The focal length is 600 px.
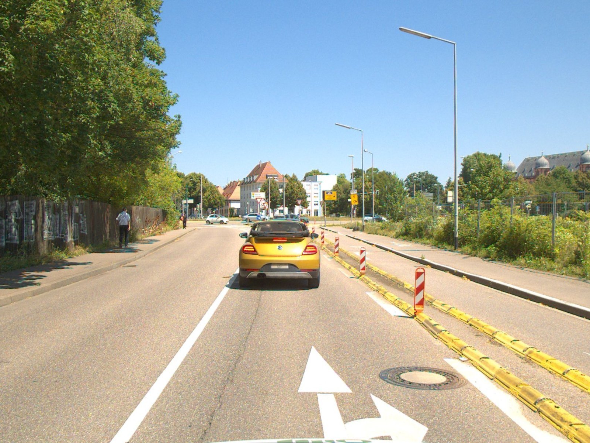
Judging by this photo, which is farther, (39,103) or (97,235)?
(97,235)

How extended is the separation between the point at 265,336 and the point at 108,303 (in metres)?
4.55

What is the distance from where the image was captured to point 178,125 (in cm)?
2339

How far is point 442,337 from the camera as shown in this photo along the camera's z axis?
7.86 metres

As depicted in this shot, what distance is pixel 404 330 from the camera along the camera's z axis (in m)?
8.57

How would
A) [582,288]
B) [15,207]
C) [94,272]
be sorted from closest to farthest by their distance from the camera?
[582,288] → [94,272] → [15,207]

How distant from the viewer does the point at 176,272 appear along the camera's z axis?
56.4 ft

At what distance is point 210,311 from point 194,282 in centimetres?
435

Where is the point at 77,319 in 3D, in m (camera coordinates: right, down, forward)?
(-3.43, 1.48, 9.41)

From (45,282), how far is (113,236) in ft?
57.8

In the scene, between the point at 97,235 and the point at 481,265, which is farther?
the point at 97,235

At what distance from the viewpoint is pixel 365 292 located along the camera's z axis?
42.0 feet

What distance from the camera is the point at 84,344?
24.8ft

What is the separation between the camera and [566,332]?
27.8 ft

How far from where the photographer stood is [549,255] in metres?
17.0

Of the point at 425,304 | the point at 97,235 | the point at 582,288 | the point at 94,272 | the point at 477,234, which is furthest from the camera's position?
the point at 97,235

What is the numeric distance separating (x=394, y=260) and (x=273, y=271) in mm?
10924

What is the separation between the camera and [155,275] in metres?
16.6

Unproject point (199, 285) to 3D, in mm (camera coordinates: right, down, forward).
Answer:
(-2254, 1434, 14001)

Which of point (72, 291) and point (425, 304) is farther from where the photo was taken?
point (72, 291)

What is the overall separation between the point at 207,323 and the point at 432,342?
3354mm

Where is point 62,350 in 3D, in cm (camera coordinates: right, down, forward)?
(-284, 150, 725)

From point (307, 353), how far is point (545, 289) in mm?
7555
